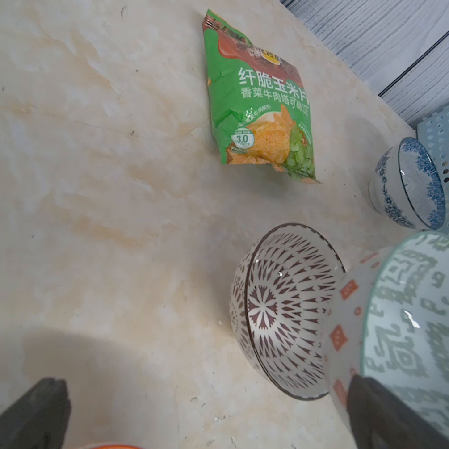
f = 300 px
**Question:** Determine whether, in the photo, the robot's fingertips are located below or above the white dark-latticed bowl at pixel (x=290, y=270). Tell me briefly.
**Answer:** In the photo, the robot's fingertips are below the white dark-latticed bowl at pixel (x=290, y=270).

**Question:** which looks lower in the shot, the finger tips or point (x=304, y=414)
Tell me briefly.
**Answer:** Point (x=304, y=414) is lower in the shot.

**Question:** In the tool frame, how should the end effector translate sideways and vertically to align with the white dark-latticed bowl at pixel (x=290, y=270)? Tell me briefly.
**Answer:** Shift 7.9 centimetres to the right and 6.5 centimetres down.

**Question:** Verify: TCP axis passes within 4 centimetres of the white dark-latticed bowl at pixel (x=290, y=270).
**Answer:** no

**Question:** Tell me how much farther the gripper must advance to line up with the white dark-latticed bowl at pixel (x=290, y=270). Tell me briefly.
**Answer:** Looks like 13.9 centimetres.

